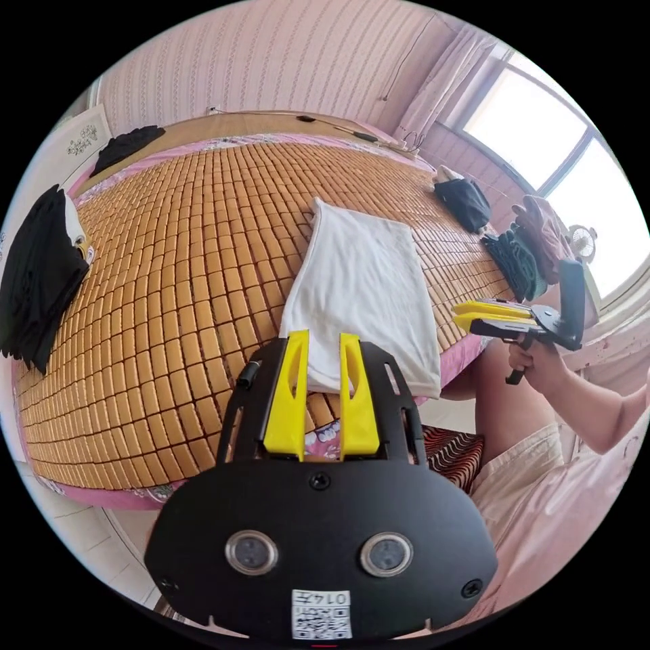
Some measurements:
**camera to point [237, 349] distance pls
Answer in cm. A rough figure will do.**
It's roughly 22cm from the lens.

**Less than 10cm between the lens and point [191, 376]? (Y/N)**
N.

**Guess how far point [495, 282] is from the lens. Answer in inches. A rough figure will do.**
20in from the camera.

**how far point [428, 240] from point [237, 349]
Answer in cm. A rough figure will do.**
Best guess: 51cm.

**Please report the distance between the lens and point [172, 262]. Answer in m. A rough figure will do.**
Looks like 0.23m.

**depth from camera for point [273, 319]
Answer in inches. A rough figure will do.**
It's roughly 10in from the lens.

